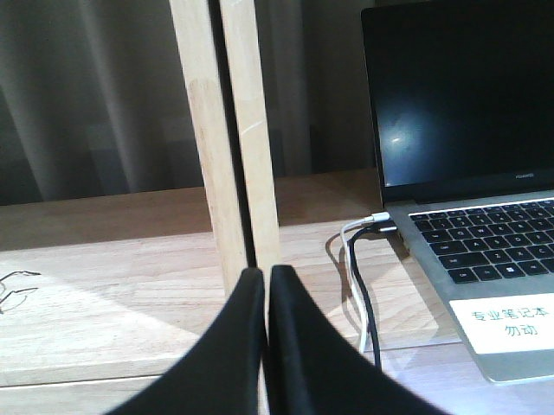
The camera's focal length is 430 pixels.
pixel x=183, y=62 distance to camera: 8 inches
pixel x=305, y=193 camera depth: 22 inches
pixel x=183, y=62 distance from pixel x=293, y=41: 16 inches
distance between pixel x=305, y=193 and pixel x=428, y=369: 11 inches
pixel x=253, y=347 range from camera: 3 inches
pixel x=524, y=225 depth: 16 inches
distant one of pixel x=428, y=369, pixel x=190, y=387: pixel x=428, y=369
